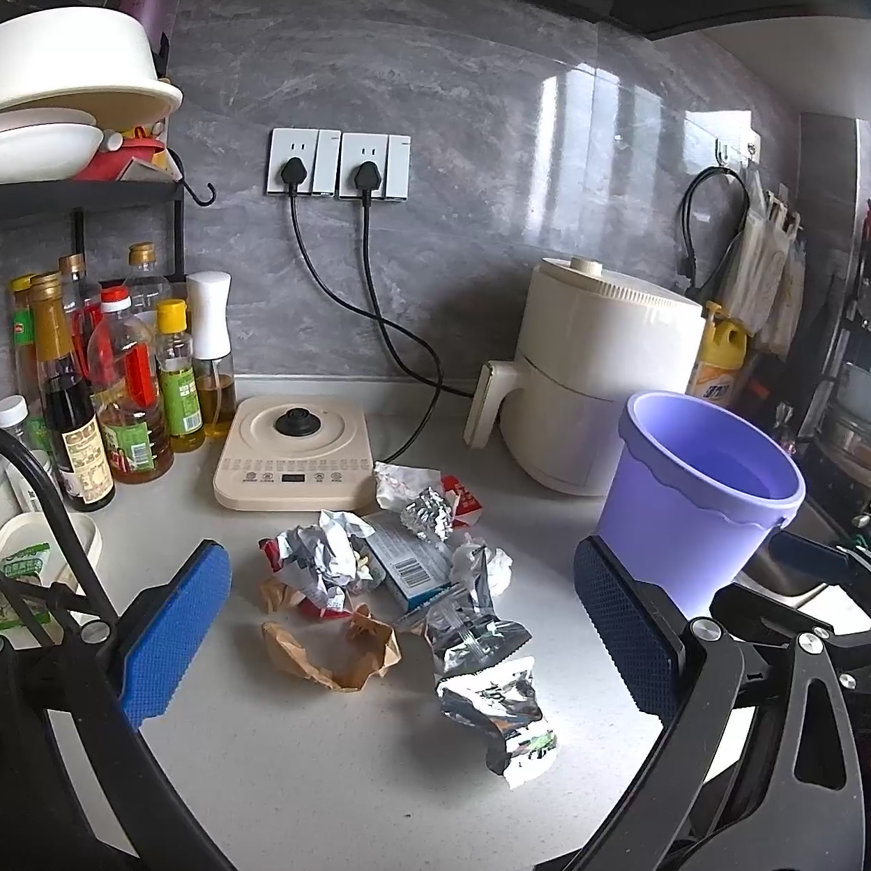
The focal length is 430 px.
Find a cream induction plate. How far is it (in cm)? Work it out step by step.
Location: (296, 457)
Edge pixels: (222, 454), (372, 454)
Size in pixels = 372 − 222 = 150 px
Physical size ≈ 16.9 cm
Distance from the camera = focal length × physical size / size in pixels = 430 × 16.9 / 150 = 48.4 cm
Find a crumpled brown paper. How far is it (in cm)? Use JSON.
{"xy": [374, 659], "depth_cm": 25.2}
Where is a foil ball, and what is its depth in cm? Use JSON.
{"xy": [425, 519], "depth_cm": 35.5}
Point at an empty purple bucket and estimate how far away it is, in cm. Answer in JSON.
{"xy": [697, 495], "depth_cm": 24.3}
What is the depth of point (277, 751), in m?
0.21
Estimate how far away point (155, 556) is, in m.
0.34
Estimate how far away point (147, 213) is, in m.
0.43
